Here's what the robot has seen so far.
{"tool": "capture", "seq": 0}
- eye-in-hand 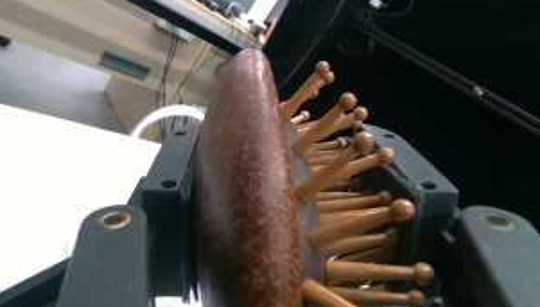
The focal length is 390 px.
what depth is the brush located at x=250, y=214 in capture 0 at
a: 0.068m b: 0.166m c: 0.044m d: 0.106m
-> a
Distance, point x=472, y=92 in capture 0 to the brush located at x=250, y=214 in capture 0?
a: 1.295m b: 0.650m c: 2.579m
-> a
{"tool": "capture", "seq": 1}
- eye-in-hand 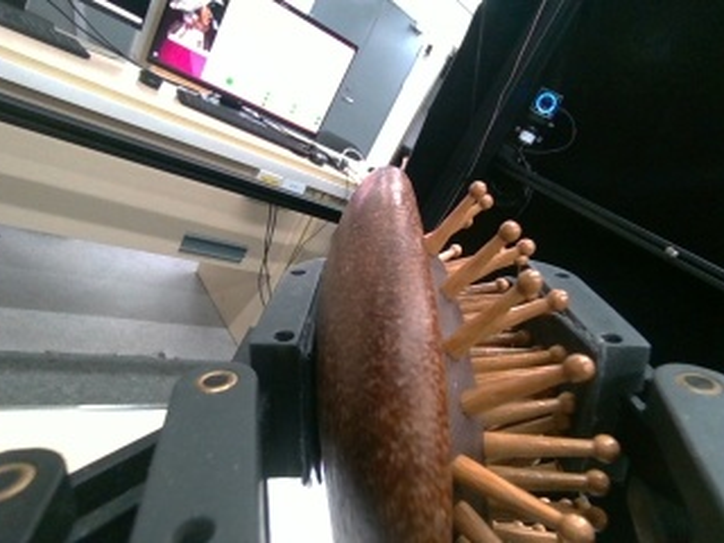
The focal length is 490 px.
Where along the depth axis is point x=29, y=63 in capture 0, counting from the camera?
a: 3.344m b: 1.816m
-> b
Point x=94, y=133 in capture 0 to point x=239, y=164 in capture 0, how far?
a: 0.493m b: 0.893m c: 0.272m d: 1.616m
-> a
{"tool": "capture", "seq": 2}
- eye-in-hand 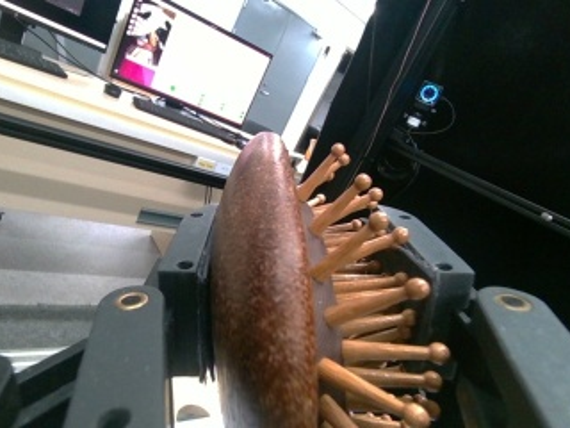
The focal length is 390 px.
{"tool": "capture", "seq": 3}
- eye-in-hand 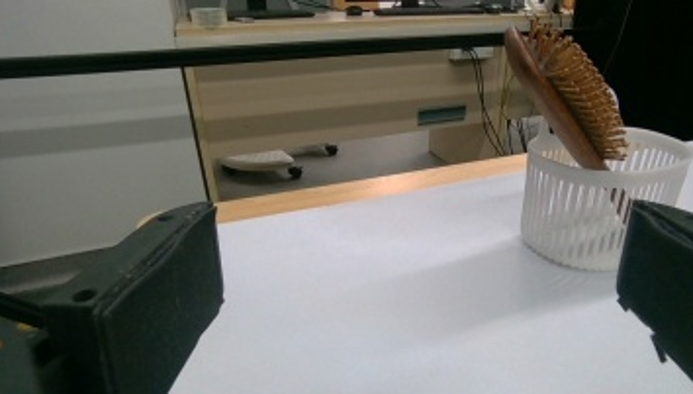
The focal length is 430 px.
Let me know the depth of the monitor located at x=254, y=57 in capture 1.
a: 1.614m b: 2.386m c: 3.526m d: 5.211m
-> a
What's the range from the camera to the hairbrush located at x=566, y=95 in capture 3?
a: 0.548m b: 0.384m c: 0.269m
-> c
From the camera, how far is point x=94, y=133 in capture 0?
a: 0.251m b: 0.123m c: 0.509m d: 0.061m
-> c
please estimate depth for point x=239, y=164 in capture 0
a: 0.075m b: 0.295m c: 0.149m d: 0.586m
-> a
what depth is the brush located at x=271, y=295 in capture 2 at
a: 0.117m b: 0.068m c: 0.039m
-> b
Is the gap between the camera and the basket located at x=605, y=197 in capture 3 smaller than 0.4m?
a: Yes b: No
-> a
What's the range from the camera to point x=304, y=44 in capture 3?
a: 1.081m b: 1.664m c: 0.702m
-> a
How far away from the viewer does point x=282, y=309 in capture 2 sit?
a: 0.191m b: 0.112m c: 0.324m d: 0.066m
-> d
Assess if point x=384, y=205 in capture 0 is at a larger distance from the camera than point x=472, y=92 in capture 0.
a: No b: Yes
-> a
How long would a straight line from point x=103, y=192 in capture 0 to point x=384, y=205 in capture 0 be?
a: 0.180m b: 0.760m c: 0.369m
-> c
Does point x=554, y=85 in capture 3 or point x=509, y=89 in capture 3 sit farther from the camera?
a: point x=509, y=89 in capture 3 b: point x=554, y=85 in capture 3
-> a
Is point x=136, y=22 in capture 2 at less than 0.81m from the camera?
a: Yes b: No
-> b
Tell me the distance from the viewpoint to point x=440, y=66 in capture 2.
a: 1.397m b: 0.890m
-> a
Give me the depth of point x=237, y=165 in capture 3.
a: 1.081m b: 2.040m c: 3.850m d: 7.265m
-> b
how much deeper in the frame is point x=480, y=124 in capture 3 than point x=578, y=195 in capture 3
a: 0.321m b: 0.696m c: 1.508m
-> c
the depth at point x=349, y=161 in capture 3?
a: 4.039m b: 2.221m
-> b
